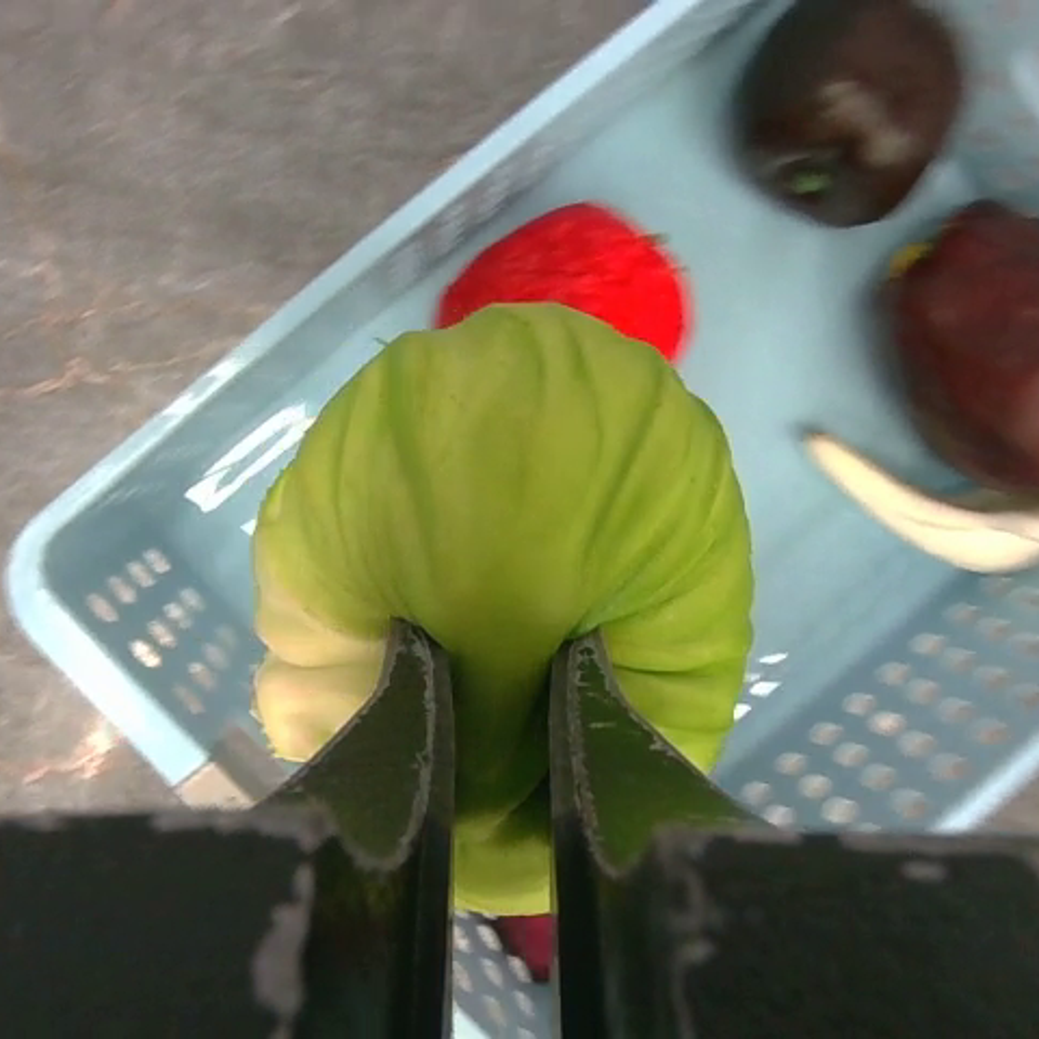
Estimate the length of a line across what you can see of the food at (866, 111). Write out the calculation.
Actual size ≈ 5.7 cm
Edges: (753, 55), (941, 149)
Size in the image = √((941 - 753)² + (149 - 55)²) = 210 px
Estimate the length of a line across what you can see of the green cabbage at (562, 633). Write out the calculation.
Actual size ≈ 8.4 cm
Edges: (315, 425), (714, 761)
Size in the image = √((714 - 315)² + (761 - 425)²) = 522 px
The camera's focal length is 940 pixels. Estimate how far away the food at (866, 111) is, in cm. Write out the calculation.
Distance = focal length · actual size / size in the image = 940 · 5.7 / 210 = 25.5 cm
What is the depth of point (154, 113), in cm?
26.7
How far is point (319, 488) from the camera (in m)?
0.138
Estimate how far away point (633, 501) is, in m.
0.132
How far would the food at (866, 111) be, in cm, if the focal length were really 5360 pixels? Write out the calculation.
Distance = focal length · actual size / size in the image = 5360 · 5.7 / 210 = 145.5 cm
